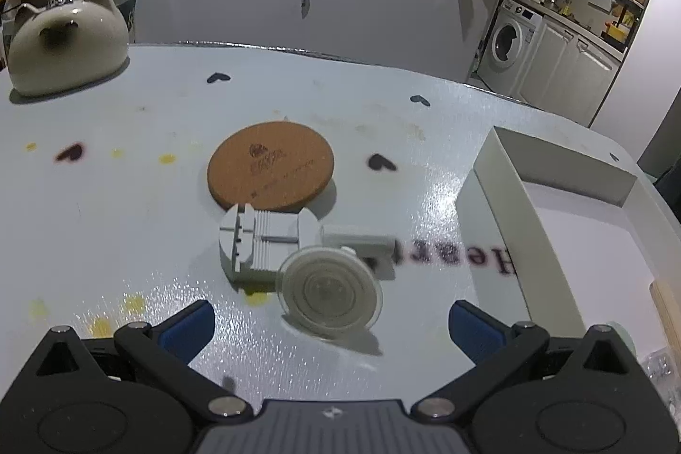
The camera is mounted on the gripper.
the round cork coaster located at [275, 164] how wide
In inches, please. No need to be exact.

~4in

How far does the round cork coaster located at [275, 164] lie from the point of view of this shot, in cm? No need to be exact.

~26cm

